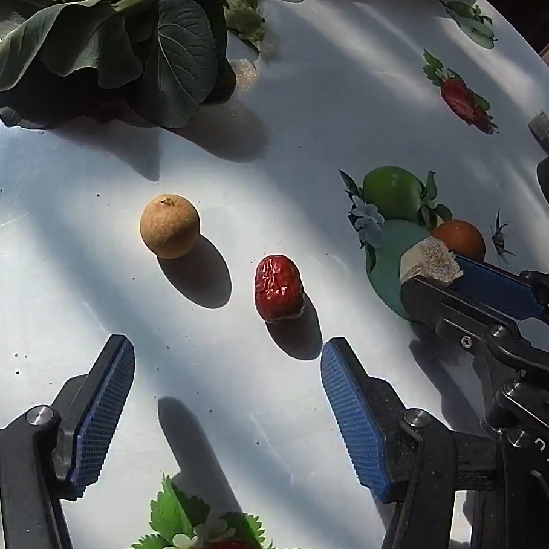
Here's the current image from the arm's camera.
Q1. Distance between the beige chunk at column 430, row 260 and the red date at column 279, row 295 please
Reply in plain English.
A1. Close to 6.8cm.

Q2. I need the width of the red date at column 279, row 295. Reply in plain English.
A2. Something like 1.9cm.

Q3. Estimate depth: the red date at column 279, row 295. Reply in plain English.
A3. I'd say 14.1cm.

